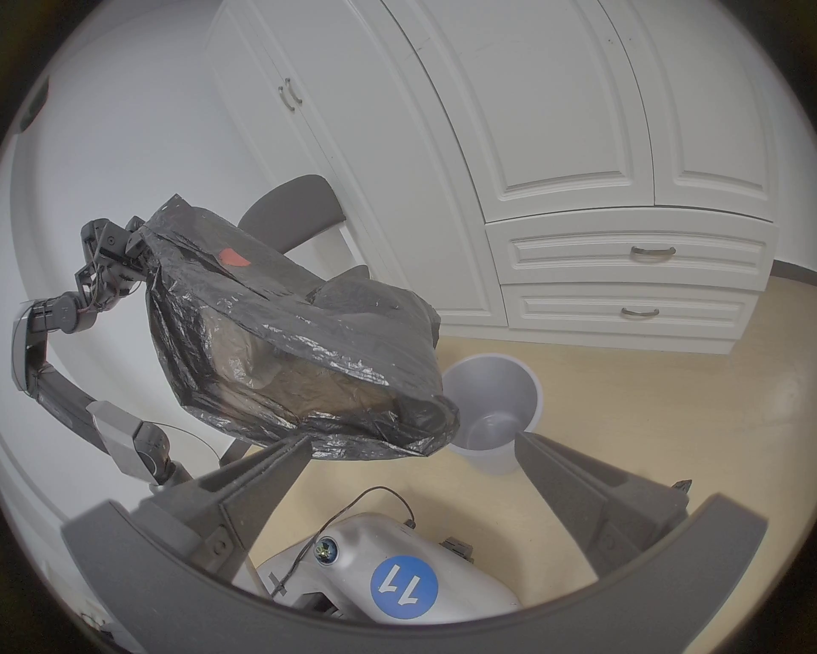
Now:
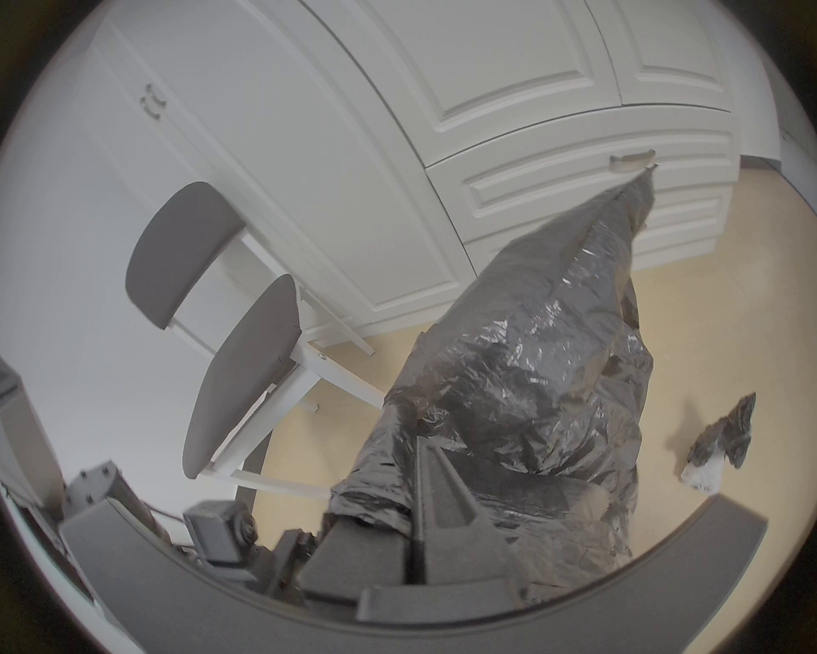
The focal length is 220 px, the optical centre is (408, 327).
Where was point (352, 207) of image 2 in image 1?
[427, 234]
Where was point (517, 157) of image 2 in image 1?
[554, 233]
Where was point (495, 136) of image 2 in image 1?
[541, 213]
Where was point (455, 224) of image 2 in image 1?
[497, 269]
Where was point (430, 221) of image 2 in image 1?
[480, 261]
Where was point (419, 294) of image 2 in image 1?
[458, 312]
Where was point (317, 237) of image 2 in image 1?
[395, 246]
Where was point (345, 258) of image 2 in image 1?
[411, 267]
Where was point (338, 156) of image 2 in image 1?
[426, 196]
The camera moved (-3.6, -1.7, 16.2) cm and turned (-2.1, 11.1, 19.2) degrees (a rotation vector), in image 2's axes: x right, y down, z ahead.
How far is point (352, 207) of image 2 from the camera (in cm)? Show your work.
In image 1: (427, 234)
Lens distortion: too large to triangulate
Estimated depth ≈ 44.2 cm
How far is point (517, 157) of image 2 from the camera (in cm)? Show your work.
In image 1: (554, 233)
Lens distortion: too large to triangulate
Estimated depth ≈ 30.7 cm
